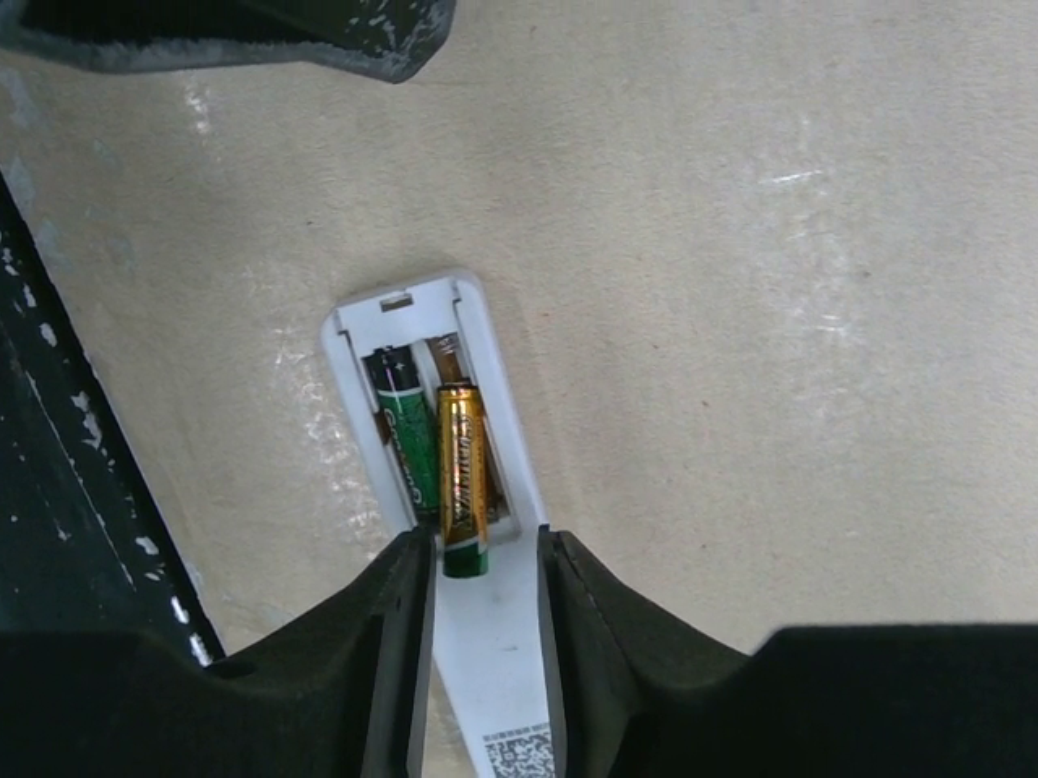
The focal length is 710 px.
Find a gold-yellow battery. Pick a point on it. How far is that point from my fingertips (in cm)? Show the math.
Where the fingertips would meet: at (487, 523), depth: about 14.8 cm
Gold-yellow battery: at (461, 401), depth: about 15.2 cm
Ahead = object depth - fingertip depth = 15.2 - 14.8 = 0.4 cm
Right of the fingertips: about -0.6 cm
Down from the fingertips: about -2.6 cm
Straight-line distance = sqrt(ahead^2 + right^2 + down^2) = sqrt(0.4^2 + (-0.6)^2 + (-2.6)^2) = 2.7 cm
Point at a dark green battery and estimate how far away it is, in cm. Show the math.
Pixel: (414, 433)
Edge pixels: (385, 349), (439, 510)
Apparent span = sqrt((439 - 385)^2 + (510 - 349)^2) = 170 px
Actual span: about 3.8 cm
Distance from the camera = focal length * actual span / apparent span = 710 * 3.8 / 170 = 15.9 cm
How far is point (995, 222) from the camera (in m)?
0.16
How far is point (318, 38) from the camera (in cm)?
9.1
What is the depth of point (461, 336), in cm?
14.9
